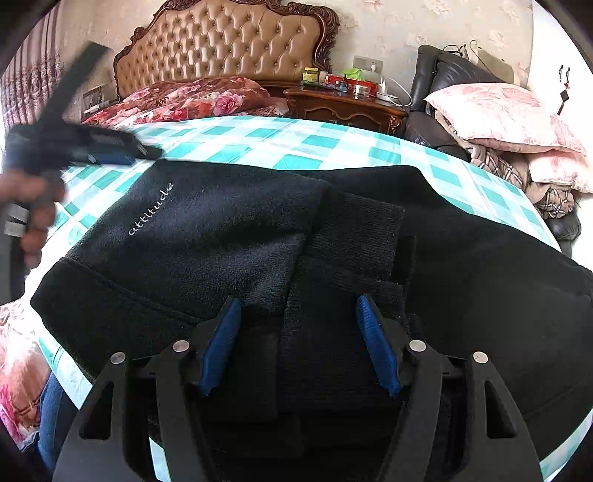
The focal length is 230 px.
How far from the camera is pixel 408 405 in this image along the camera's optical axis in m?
0.045

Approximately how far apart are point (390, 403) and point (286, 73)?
142.4 cm

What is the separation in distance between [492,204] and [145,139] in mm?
692

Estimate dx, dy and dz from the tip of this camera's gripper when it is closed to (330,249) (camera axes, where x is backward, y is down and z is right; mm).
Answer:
(-1, -35, 17)

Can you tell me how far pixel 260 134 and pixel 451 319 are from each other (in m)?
0.383

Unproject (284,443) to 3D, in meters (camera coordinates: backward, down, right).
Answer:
(-0.070, 0.082, -0.006)

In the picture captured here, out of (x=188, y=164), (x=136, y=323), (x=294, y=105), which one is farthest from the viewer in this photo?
(x=294, y=105)

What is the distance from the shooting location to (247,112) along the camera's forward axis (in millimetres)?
871

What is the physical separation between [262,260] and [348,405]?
0.277 feet

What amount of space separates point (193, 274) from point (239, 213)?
0.153 feet

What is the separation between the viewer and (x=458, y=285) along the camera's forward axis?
14.1 centimetres

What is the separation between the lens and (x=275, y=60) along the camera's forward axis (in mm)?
988

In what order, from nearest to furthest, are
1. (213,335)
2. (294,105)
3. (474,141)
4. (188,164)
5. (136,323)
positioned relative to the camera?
1. (213,335)
2. (136,323)
3. (188,164)
4. (474,141)
5. (294,105)

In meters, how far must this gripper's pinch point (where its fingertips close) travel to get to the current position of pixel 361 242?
0.054

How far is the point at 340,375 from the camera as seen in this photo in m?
0.088

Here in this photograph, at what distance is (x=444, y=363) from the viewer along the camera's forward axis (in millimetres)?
62

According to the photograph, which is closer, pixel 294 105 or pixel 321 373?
pixel 321 373

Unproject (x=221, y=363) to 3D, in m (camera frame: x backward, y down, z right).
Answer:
(-0.076, 0.045, -0.029)

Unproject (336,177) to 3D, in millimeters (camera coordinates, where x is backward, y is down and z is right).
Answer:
(-202, -63, 35)

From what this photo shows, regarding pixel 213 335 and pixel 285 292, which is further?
pixel 285 292

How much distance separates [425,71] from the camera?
0.704m

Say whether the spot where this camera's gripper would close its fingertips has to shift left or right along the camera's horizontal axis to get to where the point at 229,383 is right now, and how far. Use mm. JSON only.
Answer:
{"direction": "left", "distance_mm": 30}

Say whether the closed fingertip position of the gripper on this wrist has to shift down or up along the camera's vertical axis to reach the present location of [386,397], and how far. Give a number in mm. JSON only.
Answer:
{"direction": "down", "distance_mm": 29}

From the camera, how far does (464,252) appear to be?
6.38 inches

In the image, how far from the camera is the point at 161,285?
0.115 meters

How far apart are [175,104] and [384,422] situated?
3.689ft

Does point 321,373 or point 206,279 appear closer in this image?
point 321,373
